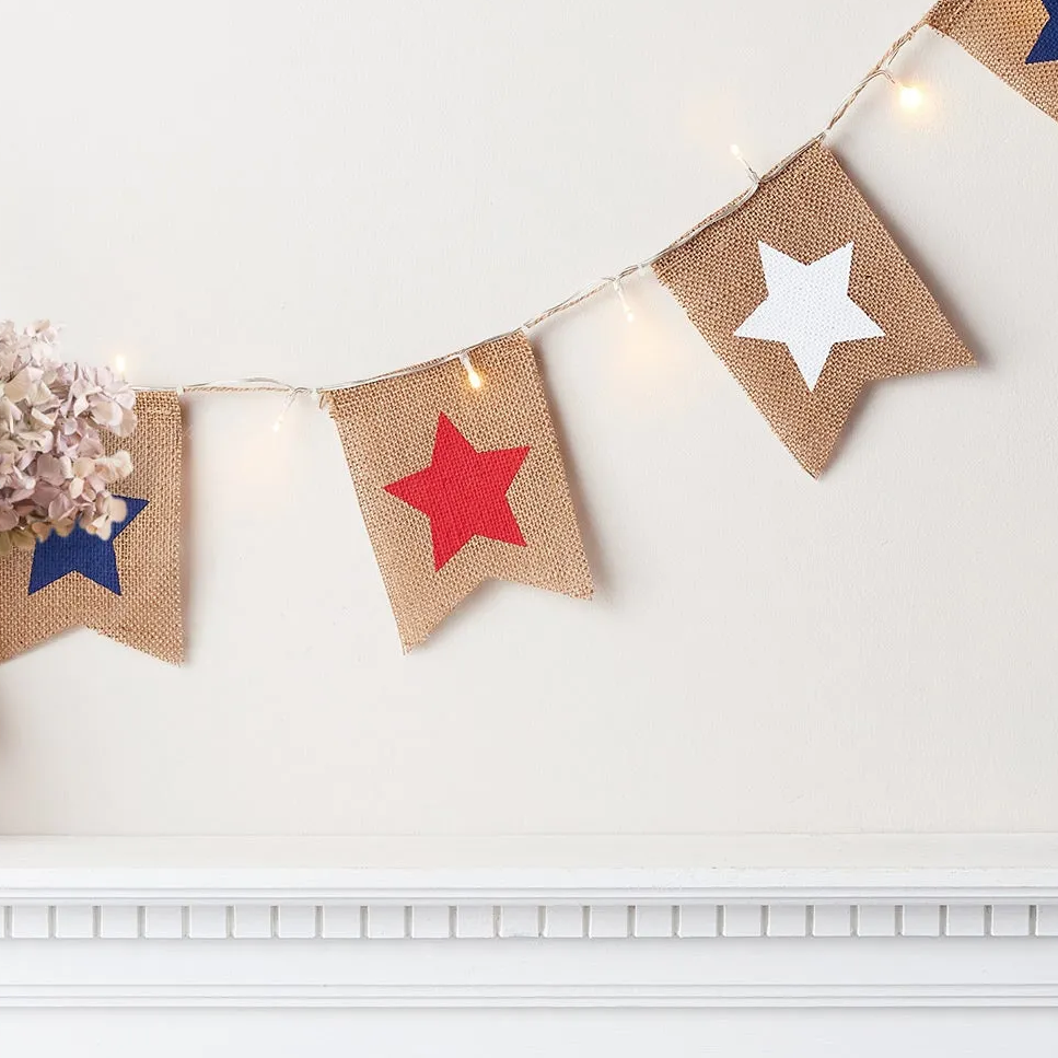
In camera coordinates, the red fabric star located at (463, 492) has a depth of 1.60 m.
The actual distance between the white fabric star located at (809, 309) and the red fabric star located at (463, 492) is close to 0.27 m.
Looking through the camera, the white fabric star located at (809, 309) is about 1.60 m away.
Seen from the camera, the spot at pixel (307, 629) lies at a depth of 1.61 m.
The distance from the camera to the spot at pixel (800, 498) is 1.61 m.
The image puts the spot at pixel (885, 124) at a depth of 1.62 m.
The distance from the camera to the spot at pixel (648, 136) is 1.62 m.
